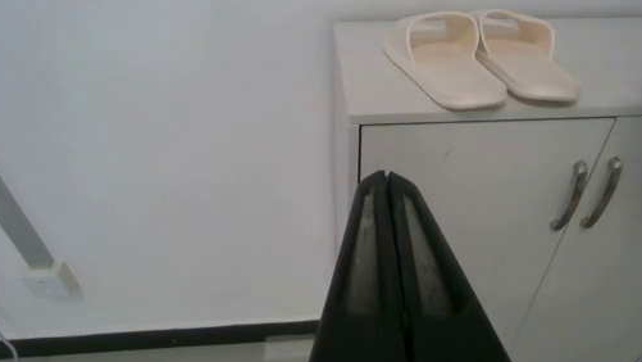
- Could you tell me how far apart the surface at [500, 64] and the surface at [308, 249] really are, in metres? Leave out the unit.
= 0.500
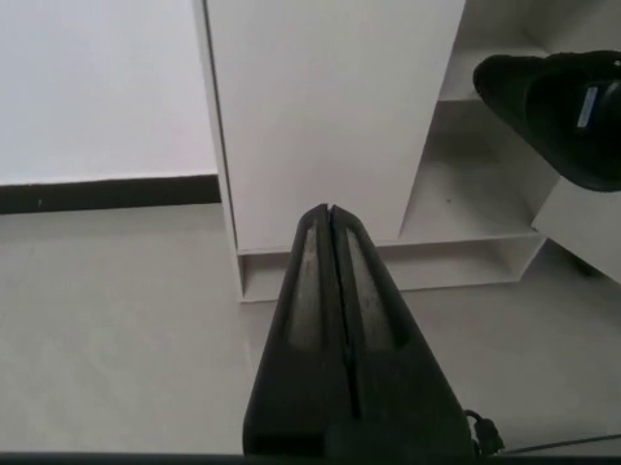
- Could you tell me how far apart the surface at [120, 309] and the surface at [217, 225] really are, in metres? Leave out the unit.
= 0.217
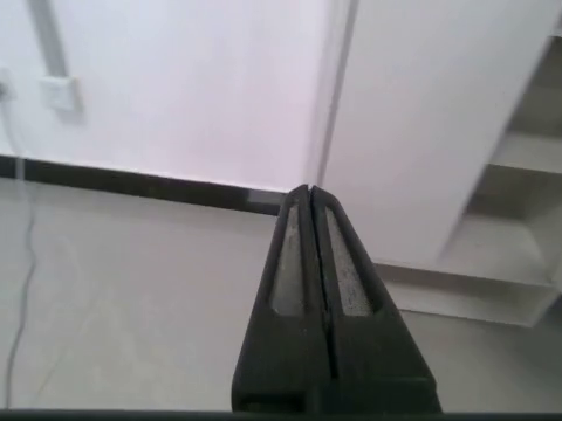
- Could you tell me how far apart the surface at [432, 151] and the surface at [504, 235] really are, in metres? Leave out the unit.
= 0.352
